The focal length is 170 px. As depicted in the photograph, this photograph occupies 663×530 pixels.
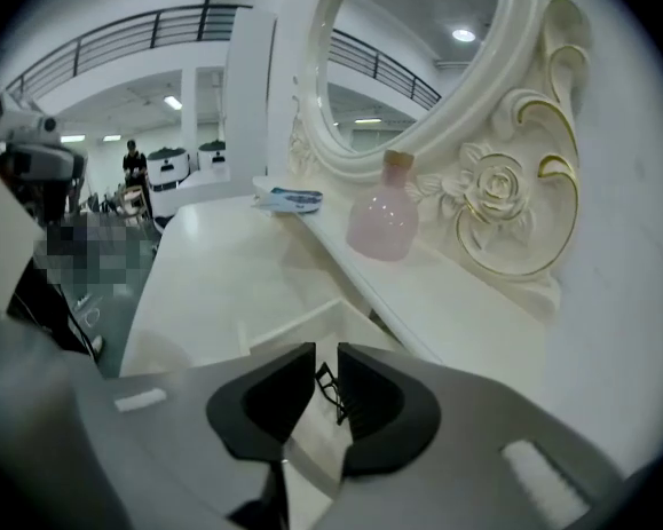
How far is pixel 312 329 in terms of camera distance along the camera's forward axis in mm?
152

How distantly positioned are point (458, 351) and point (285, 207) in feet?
0.920

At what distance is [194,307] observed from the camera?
0.671ft

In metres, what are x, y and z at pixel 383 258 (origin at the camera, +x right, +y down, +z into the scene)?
(0.053, -0.007, 0.176)

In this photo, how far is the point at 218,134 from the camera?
2.497 meters

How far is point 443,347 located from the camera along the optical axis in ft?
0.350

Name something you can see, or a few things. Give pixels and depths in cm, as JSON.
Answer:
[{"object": "drawer", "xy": [317, 327], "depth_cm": 15.6}, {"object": "bottle", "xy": [384, 219], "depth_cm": 16.2}]

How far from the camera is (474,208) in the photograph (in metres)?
0.139

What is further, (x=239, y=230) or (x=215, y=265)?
(x=239, y=230)

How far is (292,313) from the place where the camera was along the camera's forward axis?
0.731 feet

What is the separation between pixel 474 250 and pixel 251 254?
13.83 inches

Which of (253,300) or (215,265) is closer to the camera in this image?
(253,300)

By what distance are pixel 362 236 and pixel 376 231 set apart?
17 mm

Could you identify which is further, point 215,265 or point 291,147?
point 291,147

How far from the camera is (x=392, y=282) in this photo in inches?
6.18

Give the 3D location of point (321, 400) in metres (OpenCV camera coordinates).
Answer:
(-0.009, 0.129, 0.142)

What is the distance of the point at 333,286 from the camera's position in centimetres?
27.1

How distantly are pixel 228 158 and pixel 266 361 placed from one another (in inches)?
48.80
